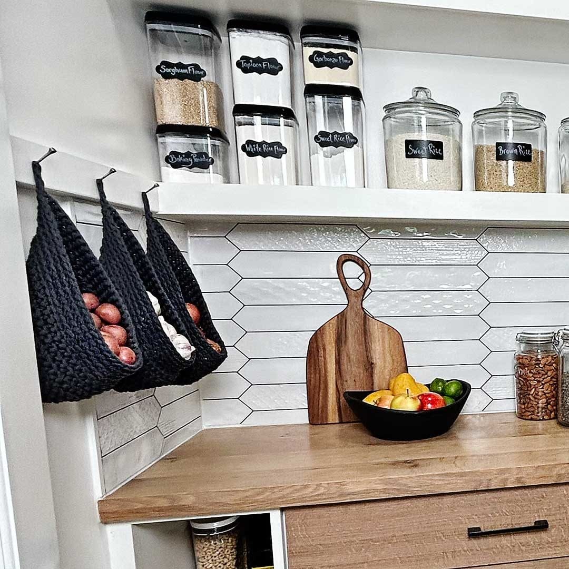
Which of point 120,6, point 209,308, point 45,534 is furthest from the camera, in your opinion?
point 209,308

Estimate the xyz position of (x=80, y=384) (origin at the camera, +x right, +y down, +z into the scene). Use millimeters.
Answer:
(-323, 159, 797)

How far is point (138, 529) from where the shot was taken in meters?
1.08

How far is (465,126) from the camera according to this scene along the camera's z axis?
61.2 inches

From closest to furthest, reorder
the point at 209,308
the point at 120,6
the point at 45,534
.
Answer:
the point at 45,534
the point at 120,6
the point at 209,308

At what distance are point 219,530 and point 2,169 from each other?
0.90 meters

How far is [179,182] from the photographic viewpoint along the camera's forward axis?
127 centimetres

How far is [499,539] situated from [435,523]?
0.49 feet

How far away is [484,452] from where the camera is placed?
3.97ft

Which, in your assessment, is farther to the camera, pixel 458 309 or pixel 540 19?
pixel 458 309

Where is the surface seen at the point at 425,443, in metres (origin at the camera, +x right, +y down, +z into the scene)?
(0.36, 0.40, 1.28)

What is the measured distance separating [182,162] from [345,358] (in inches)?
28.6

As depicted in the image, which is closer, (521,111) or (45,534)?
(45,534)

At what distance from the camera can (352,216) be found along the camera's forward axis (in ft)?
4.25

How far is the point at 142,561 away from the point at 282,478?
35 cm

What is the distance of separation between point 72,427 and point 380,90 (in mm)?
1231

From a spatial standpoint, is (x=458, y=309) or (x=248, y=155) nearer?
(x=248, y=155)

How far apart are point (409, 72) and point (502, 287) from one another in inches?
28.9

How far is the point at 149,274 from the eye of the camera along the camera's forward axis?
3.34 feet

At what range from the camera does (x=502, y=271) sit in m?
1.62

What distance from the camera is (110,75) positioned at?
1138mm

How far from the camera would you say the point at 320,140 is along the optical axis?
4.35 ft

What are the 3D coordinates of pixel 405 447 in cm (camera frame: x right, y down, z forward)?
(30, 41, 126)
